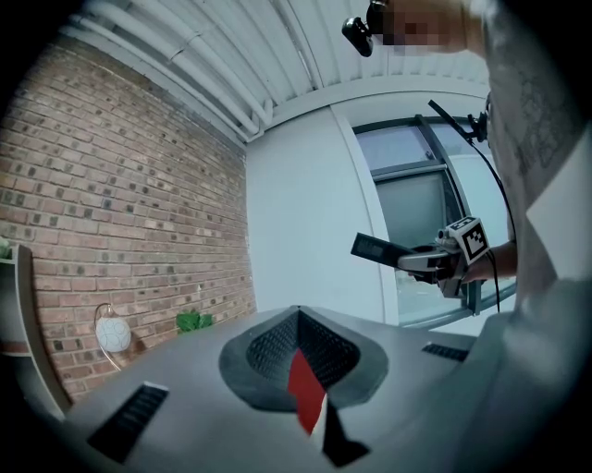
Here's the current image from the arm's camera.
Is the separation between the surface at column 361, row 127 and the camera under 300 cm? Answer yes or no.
Yes.
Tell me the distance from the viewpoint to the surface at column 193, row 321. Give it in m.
0.553
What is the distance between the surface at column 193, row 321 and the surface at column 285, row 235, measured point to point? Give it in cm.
86.9
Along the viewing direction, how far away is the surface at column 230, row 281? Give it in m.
1.003
